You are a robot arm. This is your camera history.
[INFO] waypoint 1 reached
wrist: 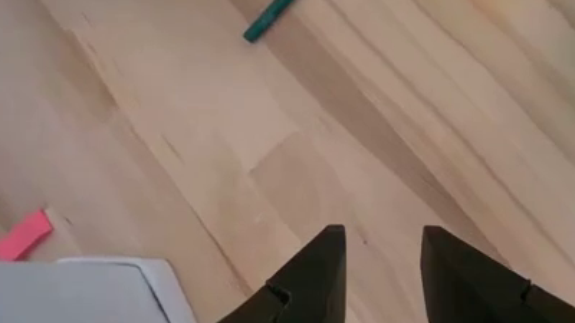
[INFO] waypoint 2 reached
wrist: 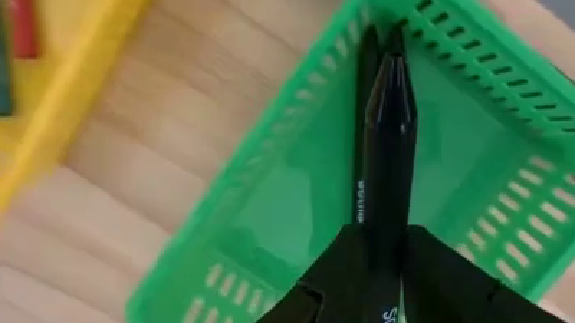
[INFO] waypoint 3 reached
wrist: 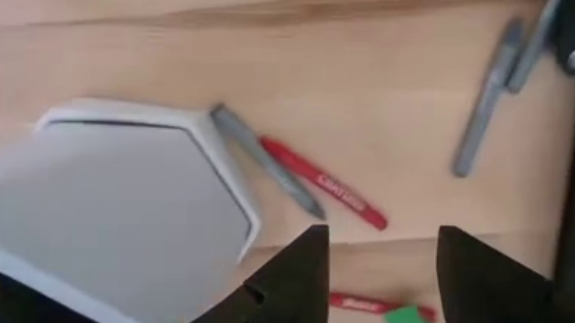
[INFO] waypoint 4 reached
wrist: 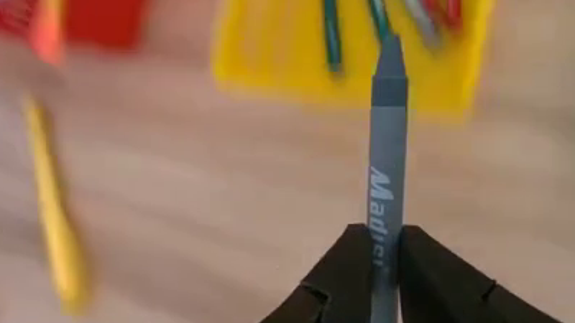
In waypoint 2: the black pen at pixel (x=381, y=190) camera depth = 0.094 m.
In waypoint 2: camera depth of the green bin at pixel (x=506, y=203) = 0.197 m.
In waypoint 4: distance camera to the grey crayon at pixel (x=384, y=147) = 0.097 m.
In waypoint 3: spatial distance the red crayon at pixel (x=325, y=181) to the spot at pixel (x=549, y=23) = 0.138 m.
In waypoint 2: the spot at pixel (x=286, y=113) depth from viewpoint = 0.160 m.
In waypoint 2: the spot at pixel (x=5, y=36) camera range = 0.201 m.
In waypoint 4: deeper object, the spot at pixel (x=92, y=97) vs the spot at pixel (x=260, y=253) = The spot at pixel (x=92, y=97).
